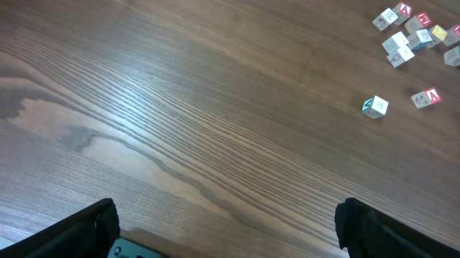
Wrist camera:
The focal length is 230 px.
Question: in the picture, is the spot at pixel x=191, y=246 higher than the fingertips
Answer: No

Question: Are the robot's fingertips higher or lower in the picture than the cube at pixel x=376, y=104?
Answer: Lower

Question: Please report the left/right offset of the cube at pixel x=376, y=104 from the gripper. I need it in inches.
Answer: 10.8 in to the right

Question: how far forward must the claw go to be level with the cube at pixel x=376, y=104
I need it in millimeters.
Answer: Around 344 mm

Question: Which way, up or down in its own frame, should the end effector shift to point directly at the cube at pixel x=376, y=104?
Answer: Down

